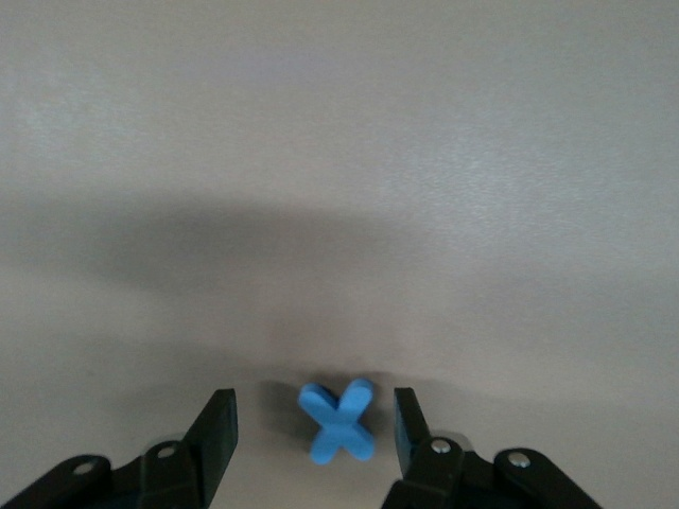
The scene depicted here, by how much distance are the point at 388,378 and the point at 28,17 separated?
0.197 m

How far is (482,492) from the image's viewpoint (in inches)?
3.98

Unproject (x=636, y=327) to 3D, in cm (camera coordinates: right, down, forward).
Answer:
(11.9, 2.9, 16.4)

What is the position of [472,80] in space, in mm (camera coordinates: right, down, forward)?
(50, -67, 155)

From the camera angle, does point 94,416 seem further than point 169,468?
Yes

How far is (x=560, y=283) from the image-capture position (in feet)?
0.534

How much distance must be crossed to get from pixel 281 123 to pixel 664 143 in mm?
147

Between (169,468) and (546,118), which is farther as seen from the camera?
(546,118)

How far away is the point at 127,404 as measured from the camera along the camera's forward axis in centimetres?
17.1

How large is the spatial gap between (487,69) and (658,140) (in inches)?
2.81

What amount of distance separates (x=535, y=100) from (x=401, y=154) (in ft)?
0.179

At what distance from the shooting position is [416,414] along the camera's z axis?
0.133 m

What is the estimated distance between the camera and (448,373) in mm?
167

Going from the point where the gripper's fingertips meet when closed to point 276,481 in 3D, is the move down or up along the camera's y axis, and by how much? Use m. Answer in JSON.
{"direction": "down", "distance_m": 0.036}

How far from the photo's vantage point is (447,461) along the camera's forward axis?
106mm

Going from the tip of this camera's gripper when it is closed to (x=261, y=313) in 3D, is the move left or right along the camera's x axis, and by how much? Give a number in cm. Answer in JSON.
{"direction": "left", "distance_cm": 2.2}

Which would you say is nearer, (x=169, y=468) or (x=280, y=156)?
(x=169, y=468)

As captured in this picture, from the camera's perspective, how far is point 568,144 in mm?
157

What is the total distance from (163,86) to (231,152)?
36 mm

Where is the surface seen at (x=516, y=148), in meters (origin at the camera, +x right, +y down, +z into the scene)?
(0.067, -0.041, 0.157)

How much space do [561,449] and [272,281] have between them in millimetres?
139

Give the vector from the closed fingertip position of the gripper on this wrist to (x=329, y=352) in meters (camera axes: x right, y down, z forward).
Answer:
(0.006, -0.021, 0.003)

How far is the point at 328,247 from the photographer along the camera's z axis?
16.3 cm

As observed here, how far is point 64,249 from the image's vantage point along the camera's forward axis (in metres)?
0.164

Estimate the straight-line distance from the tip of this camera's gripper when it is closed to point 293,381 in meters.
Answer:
0.013
